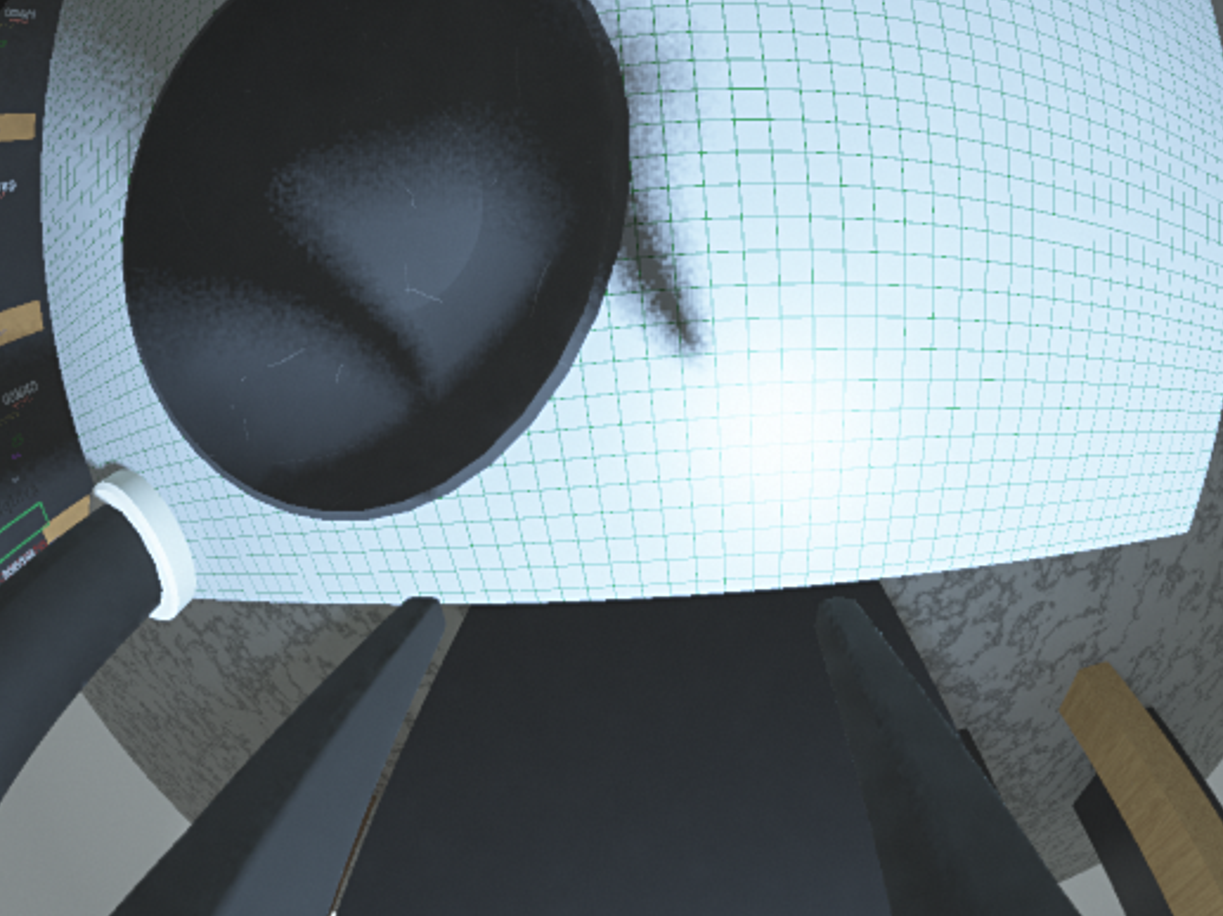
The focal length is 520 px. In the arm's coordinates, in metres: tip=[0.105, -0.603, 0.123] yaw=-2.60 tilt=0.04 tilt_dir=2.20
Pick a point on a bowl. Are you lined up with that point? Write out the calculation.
Bowl: pixel (377, 218)
Where the gripper would land: (646, 446)
Error right in the picture ≈ -0.086 m
Error up in the picture ≈ 0.083 m
Picture right, in the arm's axes = (cos(yaw), sin(yaw)) = (cos(-2.60), sin(-2.60)) = (-0.857, -0.516)
Picture up, in the arm's axes = (-sin(yaw), cos(yaw)) = (0.516, -0.857)
Move = error right × picture right + error up × picture up = -0.086 × (-0.857, -0.516) + 0.083 × (0.516, -0.857) = (0.117, -0.027) m
Target = tip + move = (0.105, -0.603) + (0.117, -0.027) = (0.222, -0.630) m
Length of the move = √(0.117² + (-0.027)²) = 0.120 m
Lined up (within 0.02 m)? 0.120 ≥ 0.02, so no
